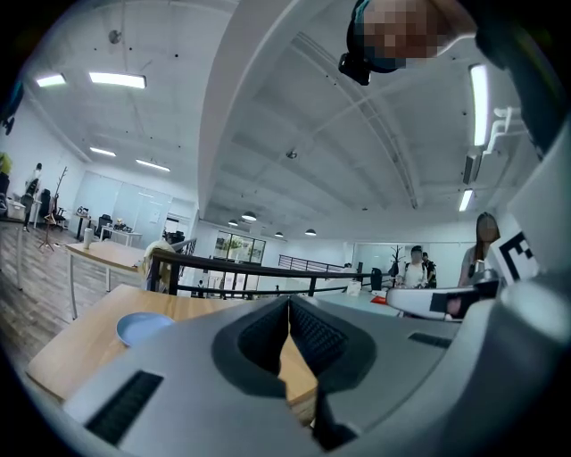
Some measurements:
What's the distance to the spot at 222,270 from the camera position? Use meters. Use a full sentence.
From where the picture was taken, the spot at 222,270 is about 0.975 meters away.
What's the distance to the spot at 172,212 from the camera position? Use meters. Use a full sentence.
From where the picture was taken, the spot at 172,212 is about 4.129 meters away.
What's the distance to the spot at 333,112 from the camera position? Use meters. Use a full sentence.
From where the picture was taken, the spot at 333,112 is about 1.877 meters away.
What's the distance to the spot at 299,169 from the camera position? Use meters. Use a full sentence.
From where the picture was taken, the spot at 299,169 is about 3.774 meters away.
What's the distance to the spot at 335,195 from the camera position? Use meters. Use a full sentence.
From where the picture was taken, the spot at 335,195 is about 4.739 meters away.
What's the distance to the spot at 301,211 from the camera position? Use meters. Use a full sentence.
From where the picture was taken, the spot at 301,211 is about 6.648 meters away.
